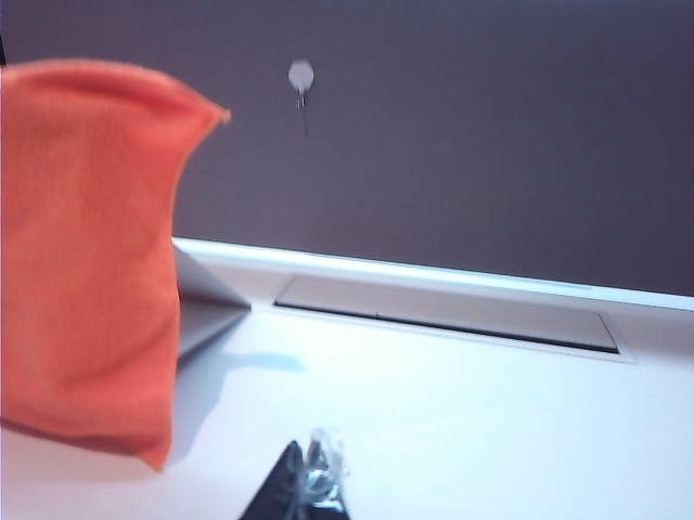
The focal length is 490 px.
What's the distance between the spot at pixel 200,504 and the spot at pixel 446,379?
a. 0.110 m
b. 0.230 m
b
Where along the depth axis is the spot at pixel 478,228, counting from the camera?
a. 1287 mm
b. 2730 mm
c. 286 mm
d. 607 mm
d
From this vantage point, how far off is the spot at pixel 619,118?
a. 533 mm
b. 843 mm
a
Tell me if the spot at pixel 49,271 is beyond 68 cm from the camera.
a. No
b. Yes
a
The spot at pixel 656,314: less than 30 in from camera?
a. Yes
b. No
a
